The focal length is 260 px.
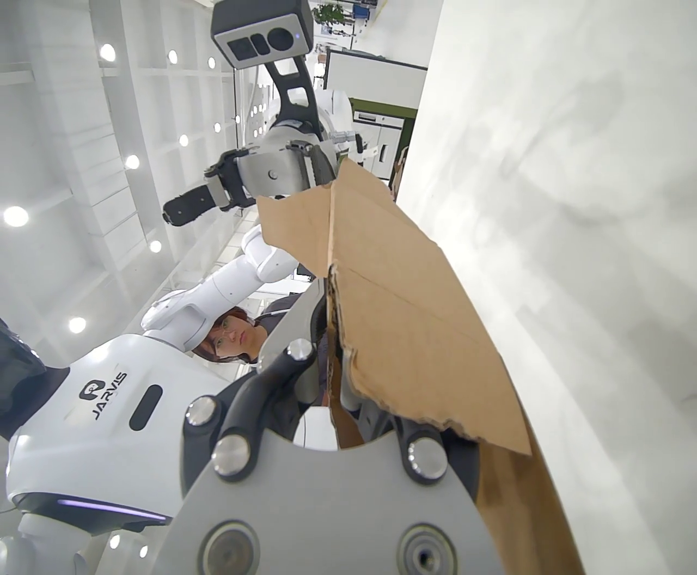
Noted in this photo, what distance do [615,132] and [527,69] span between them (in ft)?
0.470

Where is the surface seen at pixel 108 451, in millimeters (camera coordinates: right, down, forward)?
(-318, 242, 317)

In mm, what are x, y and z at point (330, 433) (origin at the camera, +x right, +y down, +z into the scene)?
(-25, 293, 464)

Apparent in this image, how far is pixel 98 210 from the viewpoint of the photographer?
11.963 ft

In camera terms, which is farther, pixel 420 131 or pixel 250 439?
pixel 420 131

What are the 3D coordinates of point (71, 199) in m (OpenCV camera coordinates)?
(-3.898, -1.044, 3.422)

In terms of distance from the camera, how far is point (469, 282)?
0.341 m

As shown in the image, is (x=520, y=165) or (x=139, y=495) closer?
(x=520, y=165)

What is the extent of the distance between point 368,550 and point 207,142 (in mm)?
6874

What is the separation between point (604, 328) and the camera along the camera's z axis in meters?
0.167

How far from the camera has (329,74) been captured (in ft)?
4.941

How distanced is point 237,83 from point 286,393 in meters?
8.057

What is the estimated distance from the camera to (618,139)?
164mm

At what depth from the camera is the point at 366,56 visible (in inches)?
56.63

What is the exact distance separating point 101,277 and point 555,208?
529.0cm

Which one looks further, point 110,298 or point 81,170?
point 110,298

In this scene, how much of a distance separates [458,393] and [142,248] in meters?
5.616

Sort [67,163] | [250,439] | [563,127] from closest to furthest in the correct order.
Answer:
[250,439]
[563,127]
[67,163]

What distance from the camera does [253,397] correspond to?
0.232 feet

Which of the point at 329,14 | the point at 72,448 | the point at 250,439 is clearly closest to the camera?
the point at 250,439

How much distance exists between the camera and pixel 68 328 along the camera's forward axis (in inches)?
131.83

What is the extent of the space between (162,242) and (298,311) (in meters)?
5.783

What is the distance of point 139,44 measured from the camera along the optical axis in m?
3.671
